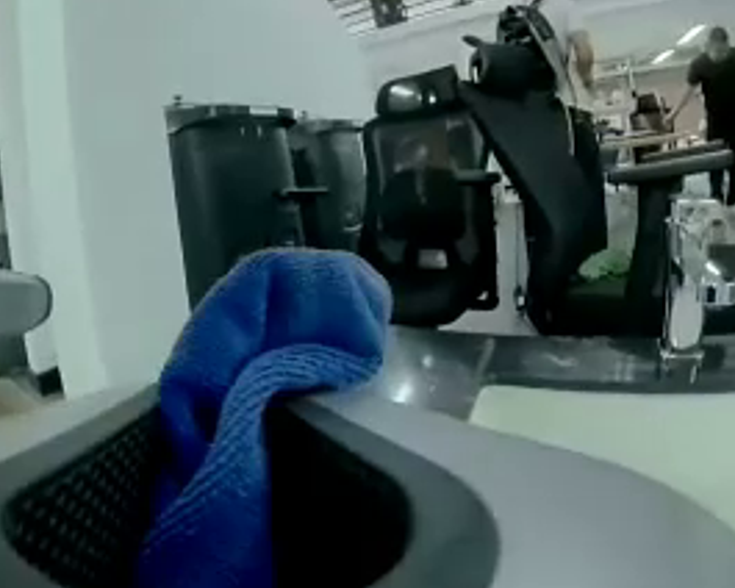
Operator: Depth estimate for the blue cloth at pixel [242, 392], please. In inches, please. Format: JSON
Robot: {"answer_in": 3.4}
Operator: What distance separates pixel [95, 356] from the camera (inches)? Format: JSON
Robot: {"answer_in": 27.3}
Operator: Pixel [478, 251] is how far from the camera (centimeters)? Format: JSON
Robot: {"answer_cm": 145.5}
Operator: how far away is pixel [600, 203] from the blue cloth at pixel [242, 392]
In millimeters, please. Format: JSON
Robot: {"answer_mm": 1540}
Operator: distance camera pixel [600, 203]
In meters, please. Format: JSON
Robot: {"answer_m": 1.372}
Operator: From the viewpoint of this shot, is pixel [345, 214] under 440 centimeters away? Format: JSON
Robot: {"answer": true}
